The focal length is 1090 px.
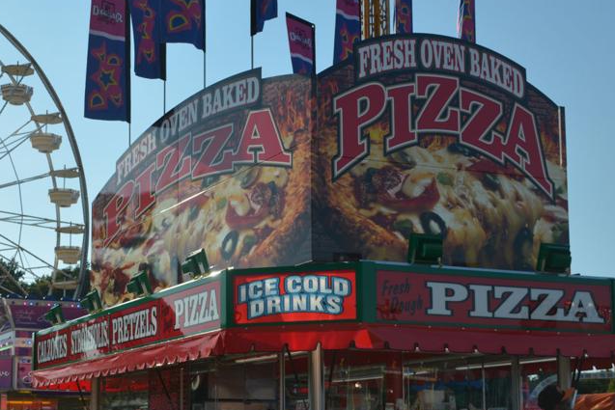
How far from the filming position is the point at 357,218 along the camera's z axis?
35.5 ft

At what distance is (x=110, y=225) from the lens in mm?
15511

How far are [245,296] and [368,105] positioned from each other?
2.49 metres

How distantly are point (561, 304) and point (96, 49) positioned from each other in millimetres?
8680

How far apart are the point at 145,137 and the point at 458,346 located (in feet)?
20.5

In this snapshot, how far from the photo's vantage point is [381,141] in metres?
11.1

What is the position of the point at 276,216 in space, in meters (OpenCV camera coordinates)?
(-0.32, 0.12, 11.14)

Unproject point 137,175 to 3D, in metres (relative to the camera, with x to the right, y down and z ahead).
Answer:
(-2.27, -0.40, 14.57)

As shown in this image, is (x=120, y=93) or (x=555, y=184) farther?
(x=120, y=93)

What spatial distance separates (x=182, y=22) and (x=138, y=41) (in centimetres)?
77

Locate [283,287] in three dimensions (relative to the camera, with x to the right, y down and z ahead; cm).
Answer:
(-21, 73, 967)

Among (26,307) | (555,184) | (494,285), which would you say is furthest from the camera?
(26,307)

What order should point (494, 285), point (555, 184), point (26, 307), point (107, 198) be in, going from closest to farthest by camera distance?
point (494, 285) < point (555, 184) < point (107, 198) < point (26, 307)

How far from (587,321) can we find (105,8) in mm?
9027

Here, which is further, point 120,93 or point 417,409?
point 120,93

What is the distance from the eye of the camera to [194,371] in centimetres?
1236

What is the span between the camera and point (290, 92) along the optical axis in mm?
11224

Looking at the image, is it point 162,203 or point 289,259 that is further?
point 162,203

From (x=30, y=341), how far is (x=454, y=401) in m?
10.0

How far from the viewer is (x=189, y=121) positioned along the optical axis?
42.9 feet

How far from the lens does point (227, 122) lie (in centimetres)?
1218

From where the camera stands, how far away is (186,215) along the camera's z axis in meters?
12.9

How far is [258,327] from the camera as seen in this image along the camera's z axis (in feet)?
31.8
